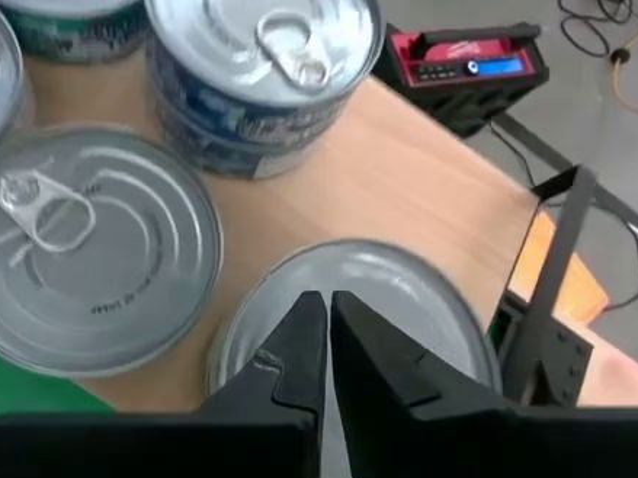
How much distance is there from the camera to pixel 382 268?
0.148m

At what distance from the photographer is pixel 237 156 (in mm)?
181

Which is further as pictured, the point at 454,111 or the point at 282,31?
the point at 454,111

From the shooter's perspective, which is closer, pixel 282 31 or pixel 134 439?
pixel 134 439

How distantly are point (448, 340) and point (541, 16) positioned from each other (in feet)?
6.833

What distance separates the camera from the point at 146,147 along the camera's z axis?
165 millimetres

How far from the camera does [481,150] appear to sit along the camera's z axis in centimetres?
156.4

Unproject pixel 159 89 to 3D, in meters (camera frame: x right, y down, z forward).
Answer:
(-0.058, -0.055, 0.169)

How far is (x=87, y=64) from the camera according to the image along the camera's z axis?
0.649 feet

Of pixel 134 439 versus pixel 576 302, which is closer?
pixel 134 439

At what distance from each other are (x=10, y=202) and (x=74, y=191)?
1.9 centimetres

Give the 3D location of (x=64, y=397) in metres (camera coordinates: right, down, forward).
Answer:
(-0.157, 0.098, 0.283)

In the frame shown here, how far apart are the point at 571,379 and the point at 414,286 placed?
307 millimetres

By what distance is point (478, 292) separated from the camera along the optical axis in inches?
9.12

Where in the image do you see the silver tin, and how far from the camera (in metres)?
[396,286], 0.148 metres

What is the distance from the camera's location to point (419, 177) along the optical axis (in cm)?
23.9

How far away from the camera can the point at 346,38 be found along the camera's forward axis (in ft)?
0.548

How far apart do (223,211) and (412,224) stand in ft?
0.297
